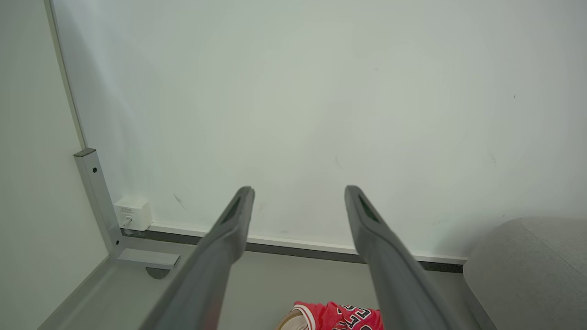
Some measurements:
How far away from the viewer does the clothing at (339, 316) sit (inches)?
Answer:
17.9 inches
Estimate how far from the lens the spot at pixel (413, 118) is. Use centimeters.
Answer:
56.4 centimeters
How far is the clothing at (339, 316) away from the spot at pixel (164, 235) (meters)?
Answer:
0.614 meters
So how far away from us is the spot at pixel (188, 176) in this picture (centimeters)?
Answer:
66.4 centimeters
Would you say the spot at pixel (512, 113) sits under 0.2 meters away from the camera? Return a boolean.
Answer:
false
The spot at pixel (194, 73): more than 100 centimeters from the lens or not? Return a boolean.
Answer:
false
